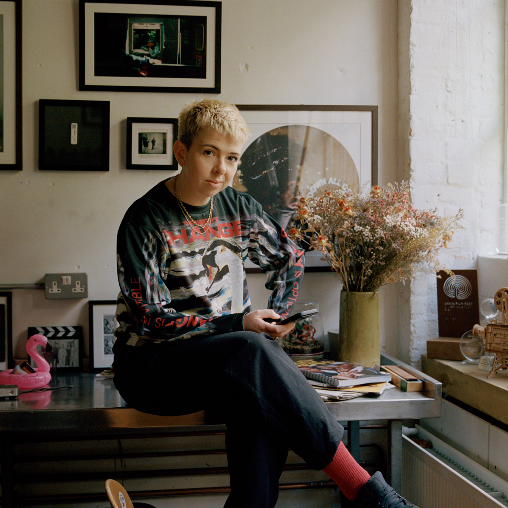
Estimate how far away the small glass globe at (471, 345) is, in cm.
227.1
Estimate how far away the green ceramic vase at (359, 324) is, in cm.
225.6
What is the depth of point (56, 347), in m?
2.47
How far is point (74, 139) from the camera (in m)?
2.45
